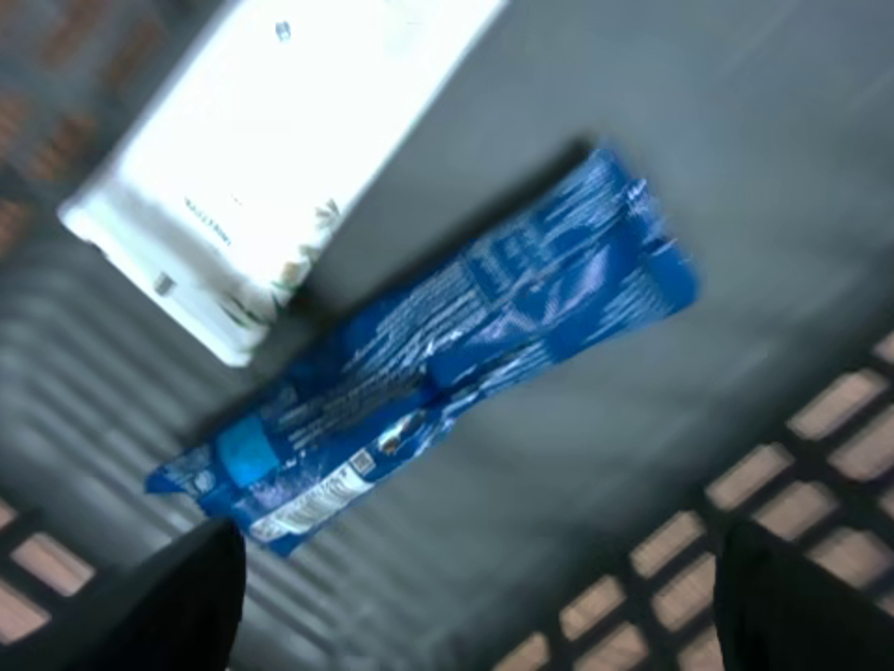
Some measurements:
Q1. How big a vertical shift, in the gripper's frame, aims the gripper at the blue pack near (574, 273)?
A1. up by 8 mm

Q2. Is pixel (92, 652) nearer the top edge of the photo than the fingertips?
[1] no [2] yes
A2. [1]

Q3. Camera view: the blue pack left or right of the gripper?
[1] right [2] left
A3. [1]

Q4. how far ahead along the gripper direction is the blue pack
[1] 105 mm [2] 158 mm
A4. [1]

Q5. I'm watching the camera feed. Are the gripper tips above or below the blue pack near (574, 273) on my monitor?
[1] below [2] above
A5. [1]

